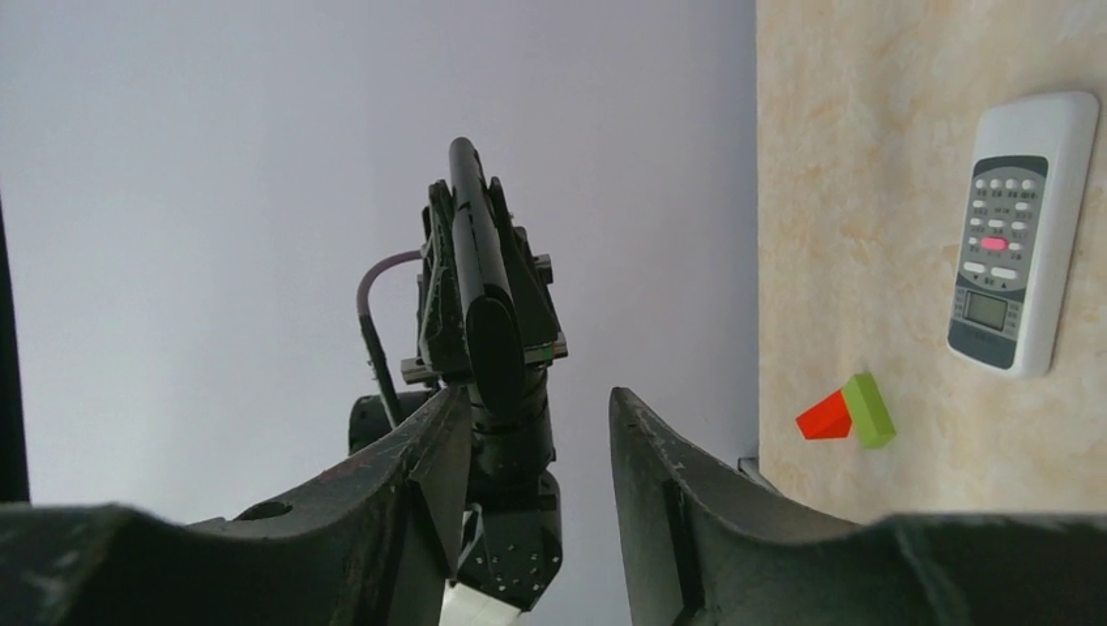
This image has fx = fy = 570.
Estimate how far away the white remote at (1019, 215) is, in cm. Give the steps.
Actual span ~ 13.1 cm
Opposite edges: (990, 368), (1043, 94)
Span in pixels = sqrt((1043 - 990)**2 + (368 - 94)**2) = 279 px
Depth = focal length * actual span / span in pixels = 570 * 13.1 / 279 = 26.8 cm
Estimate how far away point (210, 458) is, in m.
0.719
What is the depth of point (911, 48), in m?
0.362
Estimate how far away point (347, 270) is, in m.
0.701
